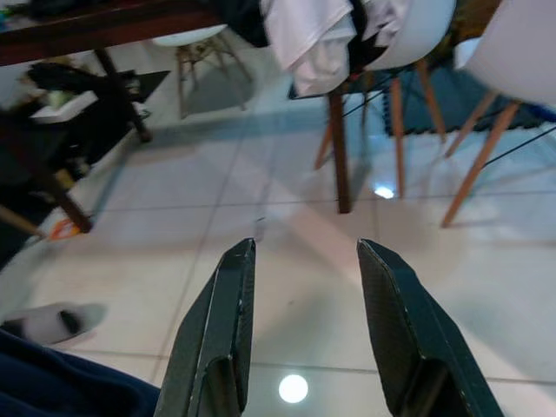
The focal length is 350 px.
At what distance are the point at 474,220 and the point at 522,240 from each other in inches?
5.32

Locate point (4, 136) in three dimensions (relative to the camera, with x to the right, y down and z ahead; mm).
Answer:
(-815, -195, 1030)

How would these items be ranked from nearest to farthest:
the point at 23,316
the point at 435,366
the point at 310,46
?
1. the point at 435,366
2. the point at 310,46
3. the point at 23,316

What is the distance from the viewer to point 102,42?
86.4cm

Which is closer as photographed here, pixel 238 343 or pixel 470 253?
pixel 238 343

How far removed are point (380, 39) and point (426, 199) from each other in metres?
0.56

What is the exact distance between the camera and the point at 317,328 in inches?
35.23

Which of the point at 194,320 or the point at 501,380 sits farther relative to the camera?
the point at 501,380

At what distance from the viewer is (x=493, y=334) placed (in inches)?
32.28

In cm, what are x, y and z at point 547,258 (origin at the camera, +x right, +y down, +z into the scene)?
(71.2, 14.9, 91.9)

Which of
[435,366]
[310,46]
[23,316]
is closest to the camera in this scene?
[435,366]

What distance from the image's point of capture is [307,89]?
0.82 m

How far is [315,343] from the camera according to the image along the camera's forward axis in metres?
0.87

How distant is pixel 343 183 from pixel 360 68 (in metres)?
0.35

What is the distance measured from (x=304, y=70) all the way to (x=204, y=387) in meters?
0.78

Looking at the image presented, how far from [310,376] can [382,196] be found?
26.02 inches

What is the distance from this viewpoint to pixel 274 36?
72.4cm

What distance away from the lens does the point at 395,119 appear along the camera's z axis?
43.15 inches

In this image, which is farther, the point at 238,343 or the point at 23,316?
the point at 23,316

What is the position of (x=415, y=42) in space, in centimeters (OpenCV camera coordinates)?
(35.6, -41.8, 90.5)

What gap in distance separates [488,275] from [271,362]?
2.006 feet

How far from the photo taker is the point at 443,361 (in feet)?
0.21

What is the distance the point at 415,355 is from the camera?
6.7 cm
